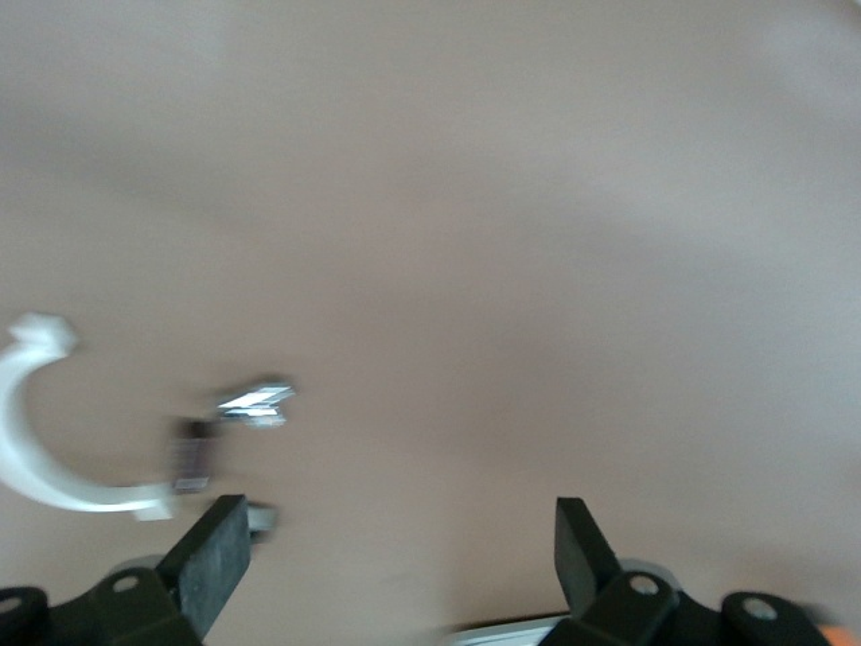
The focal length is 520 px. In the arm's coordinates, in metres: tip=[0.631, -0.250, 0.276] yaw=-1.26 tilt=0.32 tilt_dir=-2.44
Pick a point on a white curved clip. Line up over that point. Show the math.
White curved clip: at (41, 456)
Spot straight below the gripper: (378, 278)
Gap right in the picture: about -0.299 m
Gap up in the picture: about -0.145 m
Picture right, in the arm's axes = (cos(yaw), sin(yaw)) = (cos(-1.26), sin(-1.26)) = (0.306, -0.952)
Picture up, in the arm's axes = (-sin(yaw), cos(yaw)) = (0.952, 0.306)
Move = gap right * picture right + gap up * picture up = -0.299 * (0.306, -0.952) + (-0.145) * (0.952, 0.306) = (-0.230, 0.240) m
Goal = tip + move = (0.631, -0.250) + (-0.230, 0.240) = (0.401, -0.010) m
Length of the move = sqrt((-0.230)^2 + 0.240^2) = 0.332 m
Already lined up (within 0.02 m)? 0.332 >= 0.02, so no
